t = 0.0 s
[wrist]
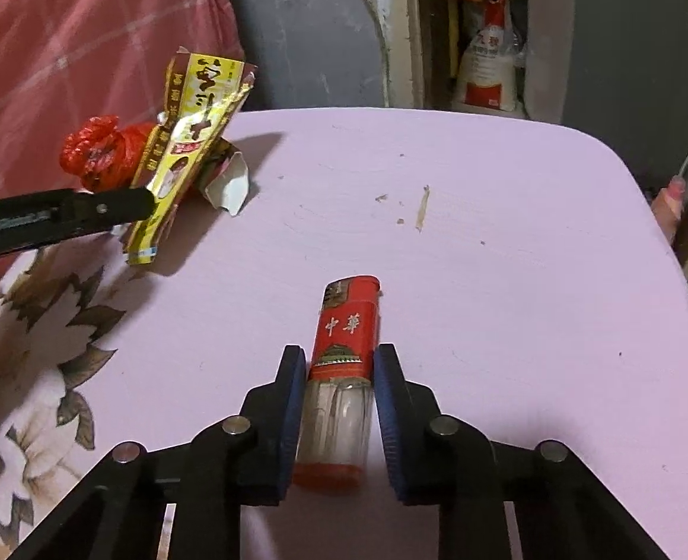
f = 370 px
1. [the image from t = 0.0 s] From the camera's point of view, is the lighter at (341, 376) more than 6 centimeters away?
Yes.
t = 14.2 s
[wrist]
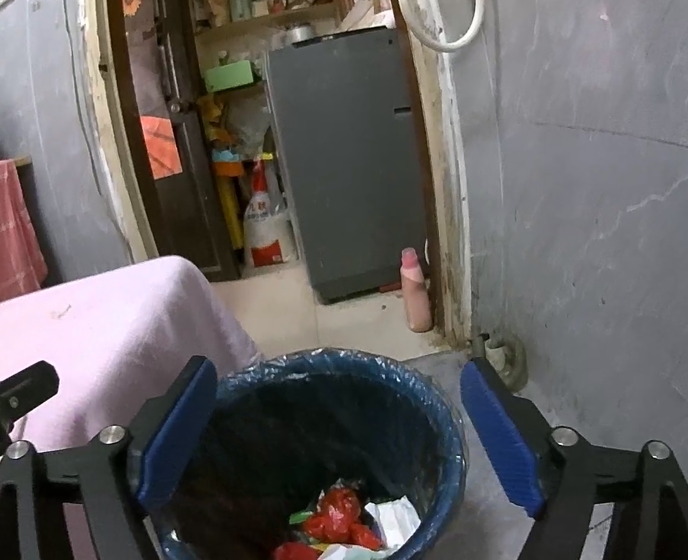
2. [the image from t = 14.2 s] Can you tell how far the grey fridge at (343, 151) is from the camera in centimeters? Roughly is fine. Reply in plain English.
It's roughly 104 centimeters from the lens.
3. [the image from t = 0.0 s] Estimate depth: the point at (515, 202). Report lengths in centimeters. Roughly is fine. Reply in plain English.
18 centimeters or so.
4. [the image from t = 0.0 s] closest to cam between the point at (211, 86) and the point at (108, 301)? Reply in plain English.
Going with the point at (108, 301).
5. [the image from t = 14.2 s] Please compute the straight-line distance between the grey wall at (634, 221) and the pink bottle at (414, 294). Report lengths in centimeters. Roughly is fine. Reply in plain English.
Looks like 66 centimeters.
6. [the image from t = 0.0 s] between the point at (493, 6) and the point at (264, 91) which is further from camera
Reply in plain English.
It's the point at (493, 6).
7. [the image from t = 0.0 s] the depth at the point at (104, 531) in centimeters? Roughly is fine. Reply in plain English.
Depth: 4 centimeters.
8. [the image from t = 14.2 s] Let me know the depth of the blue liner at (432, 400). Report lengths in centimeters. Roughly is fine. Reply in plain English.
30 centimeters or so.
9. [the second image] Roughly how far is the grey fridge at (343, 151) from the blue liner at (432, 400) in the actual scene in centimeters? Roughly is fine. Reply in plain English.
Approximately 89 centimeters.
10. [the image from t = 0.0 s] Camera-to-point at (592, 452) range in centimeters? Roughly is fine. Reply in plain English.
9 centimeters or so.
